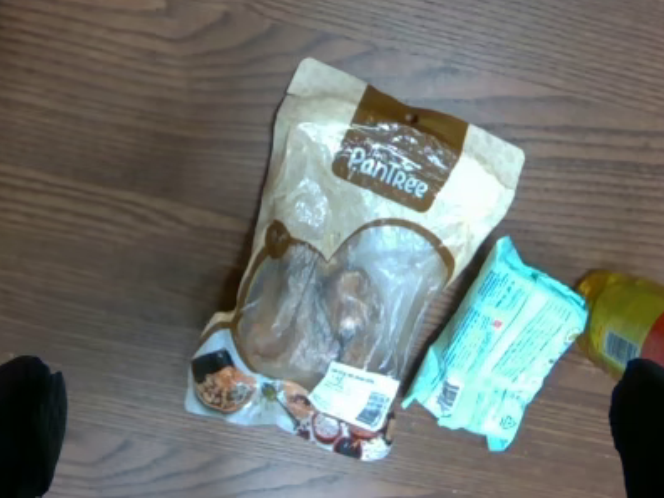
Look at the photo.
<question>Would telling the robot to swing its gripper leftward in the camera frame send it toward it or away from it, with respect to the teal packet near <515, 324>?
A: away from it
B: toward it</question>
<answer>A</answer>
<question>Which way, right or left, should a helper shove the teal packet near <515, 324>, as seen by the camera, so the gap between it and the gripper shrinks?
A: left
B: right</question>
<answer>A</answer>
